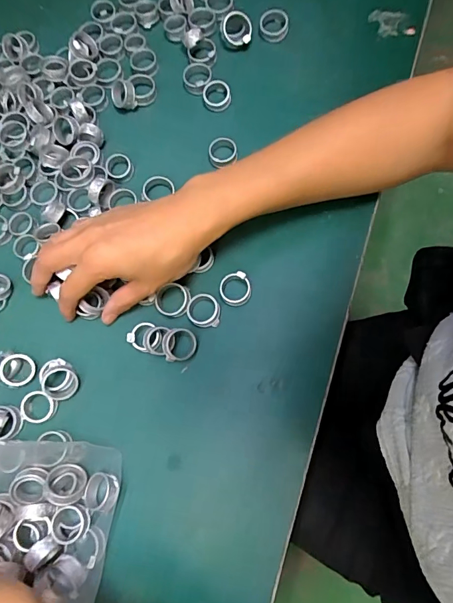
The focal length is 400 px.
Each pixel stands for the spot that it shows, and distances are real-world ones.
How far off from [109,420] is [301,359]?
0.515 feet

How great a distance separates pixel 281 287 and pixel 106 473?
0.646 ft

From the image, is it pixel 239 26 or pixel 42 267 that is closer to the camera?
pixel 42 267

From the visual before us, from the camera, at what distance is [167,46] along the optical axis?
16.20 inches

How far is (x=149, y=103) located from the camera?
0.397m

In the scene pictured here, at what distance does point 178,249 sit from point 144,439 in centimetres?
14.6

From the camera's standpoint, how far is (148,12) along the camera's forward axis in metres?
0.419

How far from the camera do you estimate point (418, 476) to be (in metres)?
0.308

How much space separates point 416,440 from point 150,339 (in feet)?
0.749

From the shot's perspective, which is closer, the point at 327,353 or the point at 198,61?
the point at 327,353

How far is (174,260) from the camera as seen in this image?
11.33 inches

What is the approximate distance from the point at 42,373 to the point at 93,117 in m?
0.246

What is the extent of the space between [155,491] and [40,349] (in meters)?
0.146

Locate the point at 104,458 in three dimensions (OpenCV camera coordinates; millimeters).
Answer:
(-91, 119, 302)

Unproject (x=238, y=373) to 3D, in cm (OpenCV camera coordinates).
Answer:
(1.0, 5.8, 31.7)

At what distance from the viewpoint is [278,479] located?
291 mm

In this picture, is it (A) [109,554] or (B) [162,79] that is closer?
(A) [109,554]

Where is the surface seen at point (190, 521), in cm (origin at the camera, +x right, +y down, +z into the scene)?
(-2.6, 16.3, 29.2)

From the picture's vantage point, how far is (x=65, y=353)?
12.98 inches

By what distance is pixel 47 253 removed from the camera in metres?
0.303

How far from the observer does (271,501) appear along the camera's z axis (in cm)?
28.9
